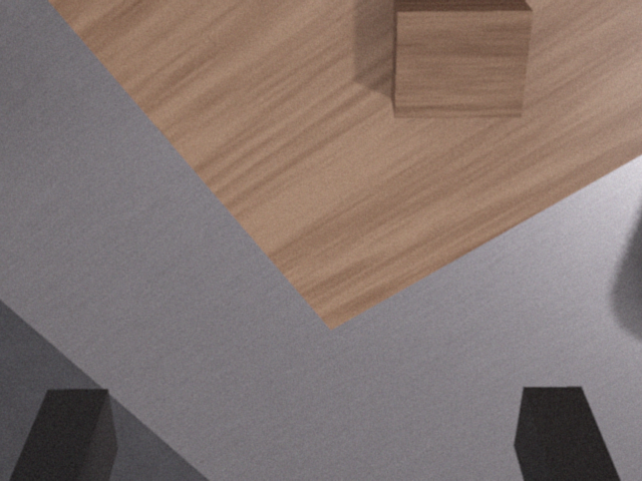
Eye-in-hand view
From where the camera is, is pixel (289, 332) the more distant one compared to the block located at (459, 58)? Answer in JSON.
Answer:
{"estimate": true}
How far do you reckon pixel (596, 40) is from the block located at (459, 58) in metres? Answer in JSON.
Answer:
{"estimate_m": 0.062}
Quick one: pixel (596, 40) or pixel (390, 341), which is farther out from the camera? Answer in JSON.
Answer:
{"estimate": "pixel (390, 341)"}
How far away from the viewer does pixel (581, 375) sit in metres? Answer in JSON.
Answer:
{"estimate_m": 0.417}
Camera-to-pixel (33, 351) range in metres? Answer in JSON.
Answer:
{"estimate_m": 1.497}
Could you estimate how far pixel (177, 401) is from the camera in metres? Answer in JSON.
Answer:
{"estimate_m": 0.428}
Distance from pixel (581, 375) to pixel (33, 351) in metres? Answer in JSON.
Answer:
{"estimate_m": 1.266}
